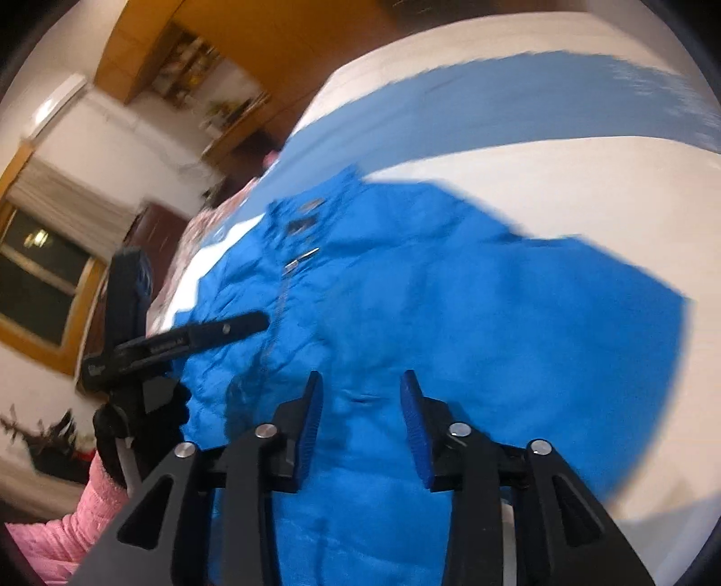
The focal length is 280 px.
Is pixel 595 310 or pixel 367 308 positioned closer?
pixel 595 310

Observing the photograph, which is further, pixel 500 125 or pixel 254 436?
pixel 500 125

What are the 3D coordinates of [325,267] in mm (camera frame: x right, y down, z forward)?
(-41, -44, 315)

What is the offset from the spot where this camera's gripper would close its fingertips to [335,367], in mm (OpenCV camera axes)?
(-25, 20, 121)

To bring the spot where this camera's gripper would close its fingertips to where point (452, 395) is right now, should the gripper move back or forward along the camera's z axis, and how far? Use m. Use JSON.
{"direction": "forward", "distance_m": 0.048}

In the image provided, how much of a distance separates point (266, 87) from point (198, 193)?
50.85 inches

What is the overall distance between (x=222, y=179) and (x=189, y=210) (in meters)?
0.514

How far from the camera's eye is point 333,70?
141.6 cm

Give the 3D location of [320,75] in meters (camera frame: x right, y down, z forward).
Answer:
(-0.299, -1.658, 1.470)

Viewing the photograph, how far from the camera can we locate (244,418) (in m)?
0.283

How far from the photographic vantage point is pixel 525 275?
17.3cm

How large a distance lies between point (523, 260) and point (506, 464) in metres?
0.157

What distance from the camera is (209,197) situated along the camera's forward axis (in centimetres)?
226.7

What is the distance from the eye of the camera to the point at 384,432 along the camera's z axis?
0.646ft

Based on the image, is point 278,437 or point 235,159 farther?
point 235,159

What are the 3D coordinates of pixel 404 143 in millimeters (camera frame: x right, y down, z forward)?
(61, -234, 346)

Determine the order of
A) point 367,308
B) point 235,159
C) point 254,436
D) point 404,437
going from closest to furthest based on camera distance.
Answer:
point 254,436
point 404,437
point 367,308
point 235,159

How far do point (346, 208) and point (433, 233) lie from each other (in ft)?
0.417

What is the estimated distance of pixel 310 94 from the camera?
163.4cm

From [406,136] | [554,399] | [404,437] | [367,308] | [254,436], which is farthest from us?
[406,136]

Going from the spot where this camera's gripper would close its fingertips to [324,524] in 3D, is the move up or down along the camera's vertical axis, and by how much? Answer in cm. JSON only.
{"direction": "down", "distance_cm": 14.9}

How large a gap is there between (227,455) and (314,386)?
0.051m

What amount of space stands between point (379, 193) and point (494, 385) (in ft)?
0.775

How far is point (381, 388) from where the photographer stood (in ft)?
0.704

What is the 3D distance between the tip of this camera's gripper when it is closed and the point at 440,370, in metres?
0.084

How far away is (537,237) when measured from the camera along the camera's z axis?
0.202 meters

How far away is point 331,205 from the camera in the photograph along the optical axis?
0.346 m
